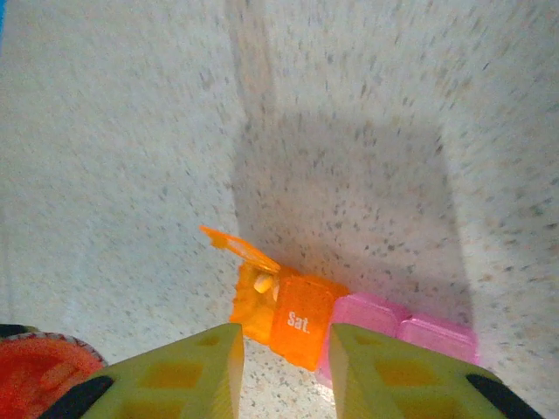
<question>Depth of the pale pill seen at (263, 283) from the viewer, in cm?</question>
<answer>About 19 cm.</answer>
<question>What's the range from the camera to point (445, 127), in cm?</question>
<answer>About 15 cm.</answer>
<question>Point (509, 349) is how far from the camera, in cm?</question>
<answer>About 14 cm.</answer>
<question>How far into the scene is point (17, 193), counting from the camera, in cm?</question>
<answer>About 40 cm.</answer>
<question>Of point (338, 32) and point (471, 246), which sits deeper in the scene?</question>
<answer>Point (338, 32).</answer>
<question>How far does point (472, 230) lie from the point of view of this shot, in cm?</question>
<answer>About 14 cm.</answer>
